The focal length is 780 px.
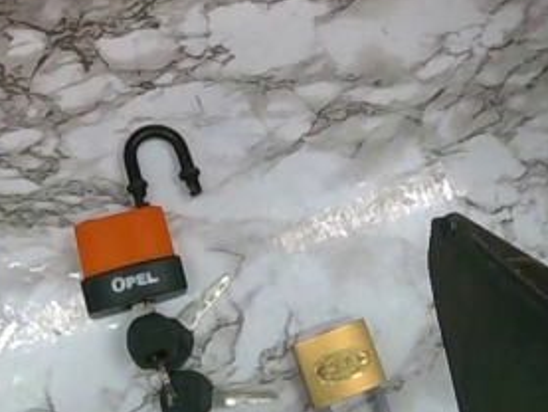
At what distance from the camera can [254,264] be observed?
1.242ft

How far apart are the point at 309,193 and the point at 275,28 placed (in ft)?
0.294

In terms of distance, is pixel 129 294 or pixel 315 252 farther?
pixel 315 252

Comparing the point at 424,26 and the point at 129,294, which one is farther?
the point at 424,26

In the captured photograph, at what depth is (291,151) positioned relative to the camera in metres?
0.393

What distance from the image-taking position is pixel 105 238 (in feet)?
1.143

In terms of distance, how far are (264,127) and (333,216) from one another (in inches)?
2.23

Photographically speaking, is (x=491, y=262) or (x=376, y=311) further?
(x=376, y=311)

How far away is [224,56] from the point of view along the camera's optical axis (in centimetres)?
39.7

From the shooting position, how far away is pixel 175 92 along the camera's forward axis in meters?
0.389

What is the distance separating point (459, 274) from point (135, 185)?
0.830ft

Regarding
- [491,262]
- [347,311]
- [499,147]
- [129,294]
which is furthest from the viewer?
[499,147]

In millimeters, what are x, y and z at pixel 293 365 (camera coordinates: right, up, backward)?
(9, -74, -373)

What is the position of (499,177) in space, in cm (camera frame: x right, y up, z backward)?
(11.7, 1.5, -40.9)

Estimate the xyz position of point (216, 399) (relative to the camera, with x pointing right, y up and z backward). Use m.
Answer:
(-0.027, -0.088, -0.364)

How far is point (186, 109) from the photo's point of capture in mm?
388

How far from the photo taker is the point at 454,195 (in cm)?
40.3

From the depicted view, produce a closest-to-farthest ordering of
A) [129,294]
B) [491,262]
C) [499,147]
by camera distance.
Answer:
[491,262]
[129,294]
[499,147]

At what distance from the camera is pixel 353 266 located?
1.268 ft

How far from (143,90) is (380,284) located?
15.2 cm

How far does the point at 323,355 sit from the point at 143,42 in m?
0.178

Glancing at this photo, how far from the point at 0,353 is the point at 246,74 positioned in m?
0.179

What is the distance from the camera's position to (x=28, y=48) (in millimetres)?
380
